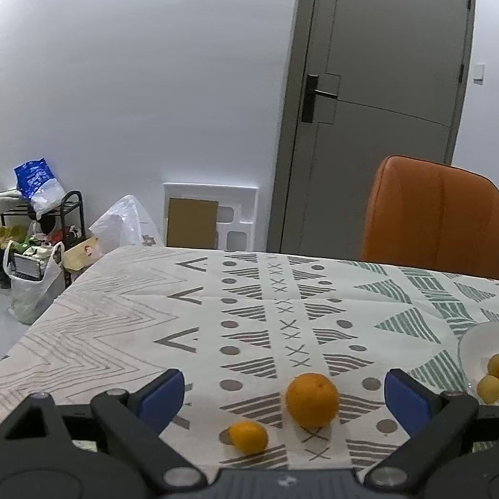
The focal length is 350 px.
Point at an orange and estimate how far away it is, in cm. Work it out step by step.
Position in the image: (312, 398)
Endpoints: (285, 400), (339, 400)
Apparent size = 339 - 285 = 54 px
True size ~ 3.9 cm
Depth = focal length * true size / apparent size = 350 * 3.9 / 54 = 25.3 cm
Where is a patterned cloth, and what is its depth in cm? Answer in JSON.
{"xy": [243, 323], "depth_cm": 36.6}
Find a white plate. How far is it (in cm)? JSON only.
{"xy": [485, 340], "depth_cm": 34.0}
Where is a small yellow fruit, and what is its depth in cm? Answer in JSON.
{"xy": [248, 436], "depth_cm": 22.6}
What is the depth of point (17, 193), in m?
1.372
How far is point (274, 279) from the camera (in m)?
0.459
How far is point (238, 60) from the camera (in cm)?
134.5
